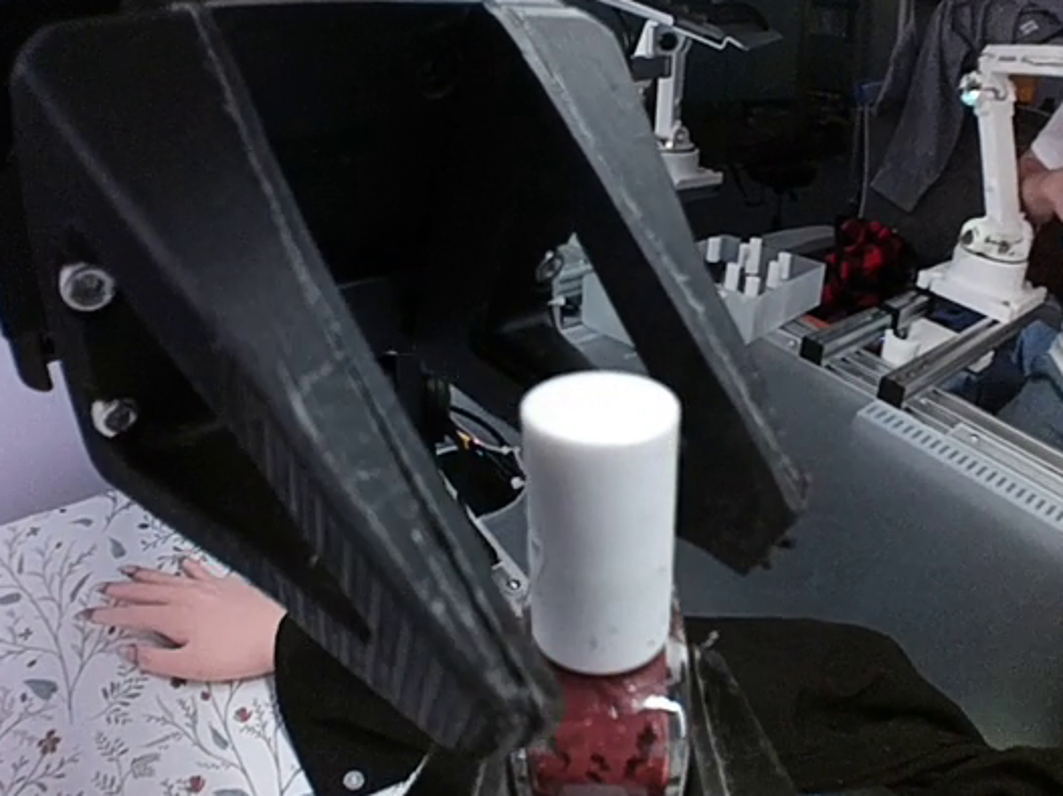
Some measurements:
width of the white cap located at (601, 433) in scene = 1.5 cm
